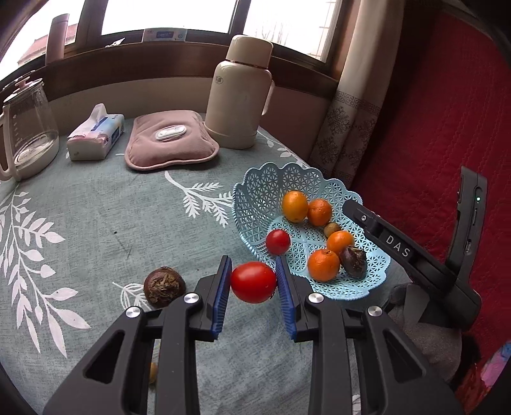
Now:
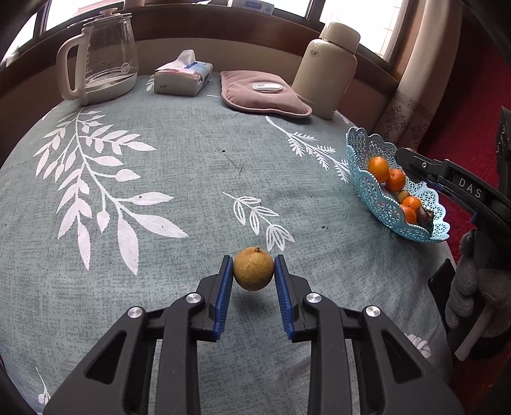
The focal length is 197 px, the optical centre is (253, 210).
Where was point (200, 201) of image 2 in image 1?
[95, 294]
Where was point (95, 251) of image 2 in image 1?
[40, 339]
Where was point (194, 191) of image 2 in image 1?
[91, 284]
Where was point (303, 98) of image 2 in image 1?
[214, 133]
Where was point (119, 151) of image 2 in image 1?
[40, 244]
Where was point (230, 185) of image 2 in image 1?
[119, 273]
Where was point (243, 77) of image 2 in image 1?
[150, 125]
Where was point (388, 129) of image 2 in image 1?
[332, 132]
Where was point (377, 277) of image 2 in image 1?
[277, 347]
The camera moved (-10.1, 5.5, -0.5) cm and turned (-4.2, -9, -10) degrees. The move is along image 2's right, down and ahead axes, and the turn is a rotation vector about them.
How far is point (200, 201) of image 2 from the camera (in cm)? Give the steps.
Match in image 1: (95, 294)
Lens distortion: too large to triangulate
Estimated depth ≈ 17.4 cm
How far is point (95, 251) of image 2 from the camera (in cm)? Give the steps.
Match in image 1: (40, 339)
Lens distortion: too large to triangulate
Estimated depth ≈ 11.6 cm
